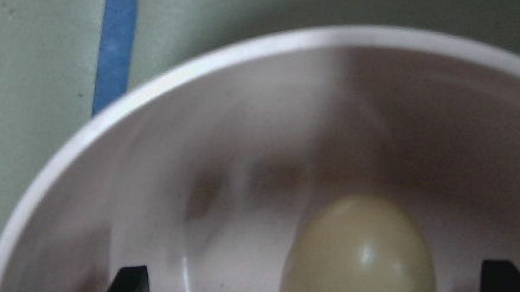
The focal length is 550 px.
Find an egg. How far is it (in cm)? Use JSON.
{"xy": [358, 286], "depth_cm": 14.1}
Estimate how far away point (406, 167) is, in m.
0.164
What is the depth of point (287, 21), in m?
0.163
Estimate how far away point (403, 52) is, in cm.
9.8
